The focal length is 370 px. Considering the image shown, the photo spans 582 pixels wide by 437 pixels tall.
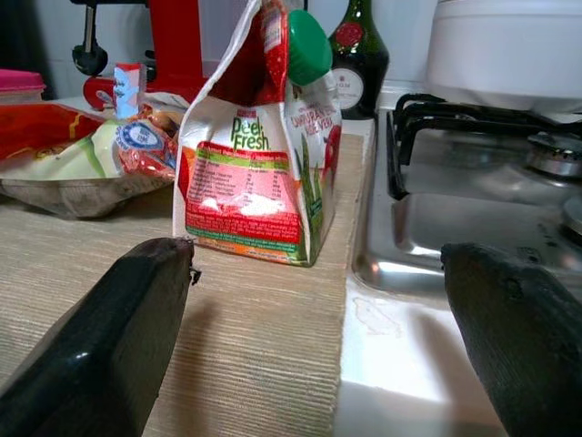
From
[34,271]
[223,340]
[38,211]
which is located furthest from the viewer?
[38,211]

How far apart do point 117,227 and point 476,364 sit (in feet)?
0.54

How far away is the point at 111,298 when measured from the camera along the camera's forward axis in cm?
6.4

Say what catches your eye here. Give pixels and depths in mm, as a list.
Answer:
- green cap (310, 48): 148 mm

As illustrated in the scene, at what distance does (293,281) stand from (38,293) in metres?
0.10

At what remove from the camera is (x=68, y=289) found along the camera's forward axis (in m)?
0.14

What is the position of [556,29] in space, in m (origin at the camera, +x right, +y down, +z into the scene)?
(0.226, -0.160, 0.310)

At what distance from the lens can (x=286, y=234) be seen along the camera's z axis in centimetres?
15.3

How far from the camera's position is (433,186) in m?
0.24

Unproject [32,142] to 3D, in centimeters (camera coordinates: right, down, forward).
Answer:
(-12.5, -3.6, 17.7)

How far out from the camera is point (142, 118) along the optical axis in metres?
0.19

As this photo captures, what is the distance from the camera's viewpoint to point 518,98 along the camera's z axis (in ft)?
1.13

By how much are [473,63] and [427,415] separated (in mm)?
347

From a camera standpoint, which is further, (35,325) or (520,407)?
(35,325)

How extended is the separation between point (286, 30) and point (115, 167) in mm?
99

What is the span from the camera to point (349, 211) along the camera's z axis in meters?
0.21

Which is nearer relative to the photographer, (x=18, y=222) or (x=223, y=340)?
(x=223, y=340)

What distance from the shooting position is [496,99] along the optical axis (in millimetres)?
352
